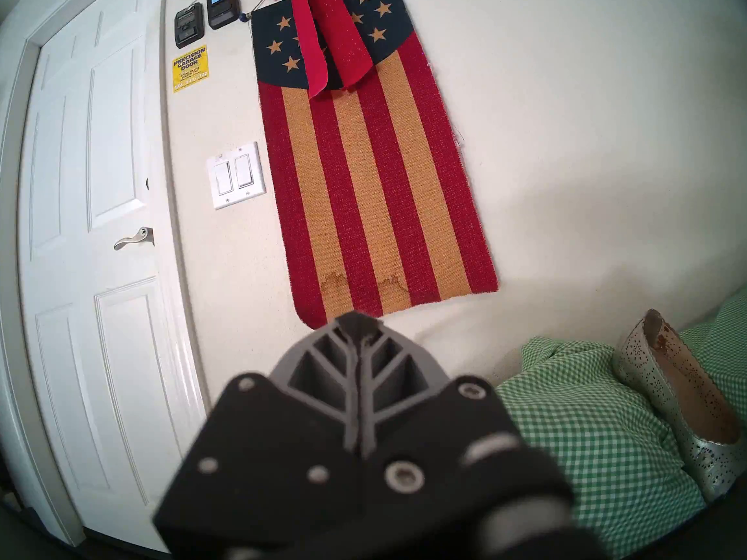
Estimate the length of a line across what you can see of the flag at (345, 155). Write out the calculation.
Real span ≈ 34.1 cm
Edges: (272, 178), (449, 124)
Apparent span = √((449 − 272)² + (178 − 124)²) = 185 px
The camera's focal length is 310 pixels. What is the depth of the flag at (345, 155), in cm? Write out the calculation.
Depth = focal length × real span ÷ apparent span = 310 × 34.1 ÷ 185 = 57.1 cm
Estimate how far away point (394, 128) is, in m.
0.569
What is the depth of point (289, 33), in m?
0.645
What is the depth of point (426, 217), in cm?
54.0
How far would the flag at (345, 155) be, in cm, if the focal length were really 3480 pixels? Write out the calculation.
Depth = focal length × real span ÷ apparent span = 3480 × 34.1 ÷ 185 = 641.4 cm
